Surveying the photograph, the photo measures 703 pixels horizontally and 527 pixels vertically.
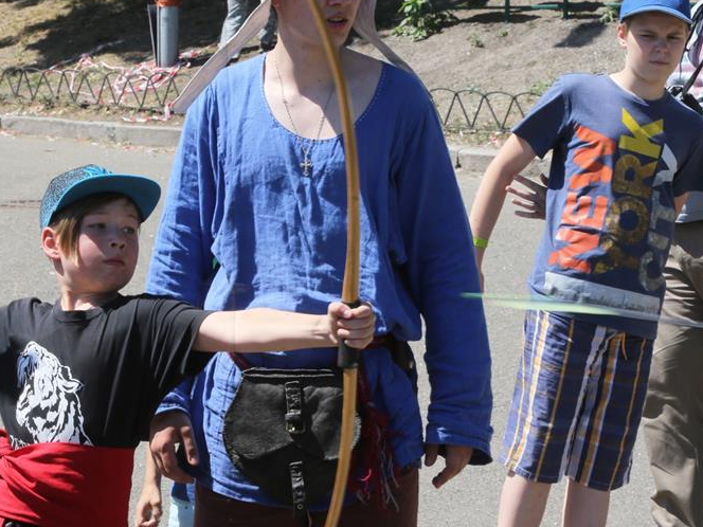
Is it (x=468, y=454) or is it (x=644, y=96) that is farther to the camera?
(x=644, y=96)

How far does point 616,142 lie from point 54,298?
485 centimetres

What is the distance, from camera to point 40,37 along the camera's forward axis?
17.7 m

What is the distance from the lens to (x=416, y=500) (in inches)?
113

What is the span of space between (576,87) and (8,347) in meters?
1.75

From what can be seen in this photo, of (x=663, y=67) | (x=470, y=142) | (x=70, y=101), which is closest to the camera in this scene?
(x=663, y=67)

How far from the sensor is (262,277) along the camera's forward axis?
9.14ft

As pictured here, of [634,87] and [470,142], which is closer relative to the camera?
[634,87]

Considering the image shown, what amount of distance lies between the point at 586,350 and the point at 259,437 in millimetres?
1317

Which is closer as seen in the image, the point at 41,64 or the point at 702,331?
the point at 702,331

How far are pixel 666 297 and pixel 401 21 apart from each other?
11412 mm

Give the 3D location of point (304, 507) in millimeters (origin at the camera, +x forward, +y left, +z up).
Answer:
(2749, 95, -491)

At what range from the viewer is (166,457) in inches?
113

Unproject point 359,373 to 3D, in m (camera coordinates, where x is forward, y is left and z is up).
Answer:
(2.74, -0.02, -0.22)

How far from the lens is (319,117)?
2.78 meters

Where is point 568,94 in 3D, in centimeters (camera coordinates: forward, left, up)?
(379, -60, 47)

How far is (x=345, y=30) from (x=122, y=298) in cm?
77

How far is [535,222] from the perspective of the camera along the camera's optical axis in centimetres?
948

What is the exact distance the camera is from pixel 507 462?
3.88 metres

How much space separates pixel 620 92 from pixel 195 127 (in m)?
1.40

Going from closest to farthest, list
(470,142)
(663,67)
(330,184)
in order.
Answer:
(330,184), (663,67), (470,142)

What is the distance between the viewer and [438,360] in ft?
9.27

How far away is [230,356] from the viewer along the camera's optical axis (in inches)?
111
